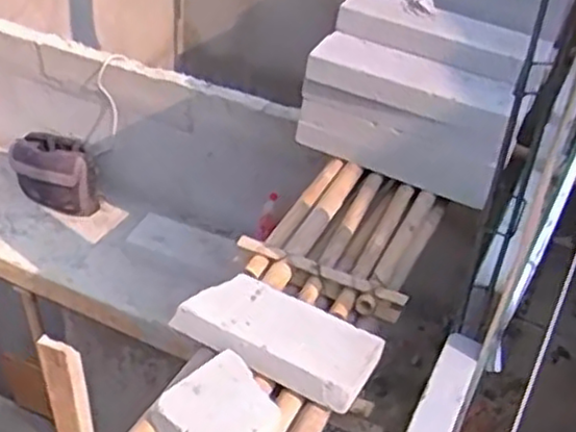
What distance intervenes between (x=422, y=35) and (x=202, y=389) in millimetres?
1287

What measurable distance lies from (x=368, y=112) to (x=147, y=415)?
1119 millimetres

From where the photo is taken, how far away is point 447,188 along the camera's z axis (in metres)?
2.22

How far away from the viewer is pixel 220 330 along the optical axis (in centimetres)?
164.0

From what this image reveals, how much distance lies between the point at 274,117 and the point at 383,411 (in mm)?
1095

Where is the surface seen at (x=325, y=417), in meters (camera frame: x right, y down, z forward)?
(0.081, 0.433, 1.583)

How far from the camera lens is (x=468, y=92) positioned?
2119 mm

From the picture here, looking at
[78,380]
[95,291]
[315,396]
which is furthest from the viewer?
[95,291]

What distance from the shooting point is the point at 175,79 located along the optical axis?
9.462ft

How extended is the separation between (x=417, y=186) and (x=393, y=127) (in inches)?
7.76

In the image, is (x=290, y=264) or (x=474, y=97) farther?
(x=474, y=97)

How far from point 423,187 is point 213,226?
1.03 metres

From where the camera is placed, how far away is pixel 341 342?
1.67 meters

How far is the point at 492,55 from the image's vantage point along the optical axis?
7.374 feet

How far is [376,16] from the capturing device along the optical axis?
7.388 feet

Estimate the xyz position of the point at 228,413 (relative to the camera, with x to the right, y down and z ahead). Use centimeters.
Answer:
(-11.8, 39.6, 146.7)

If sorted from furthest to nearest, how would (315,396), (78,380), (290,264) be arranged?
1. (290,264)
2. (315,396)
3. (78,380)

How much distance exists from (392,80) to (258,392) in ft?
3.41

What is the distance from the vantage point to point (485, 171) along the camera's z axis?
7.000ft

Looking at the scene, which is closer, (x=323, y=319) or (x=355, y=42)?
(x=323, y=319)

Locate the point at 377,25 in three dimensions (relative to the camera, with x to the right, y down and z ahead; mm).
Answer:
(266, -568, 2262)

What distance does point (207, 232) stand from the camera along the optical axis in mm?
2978
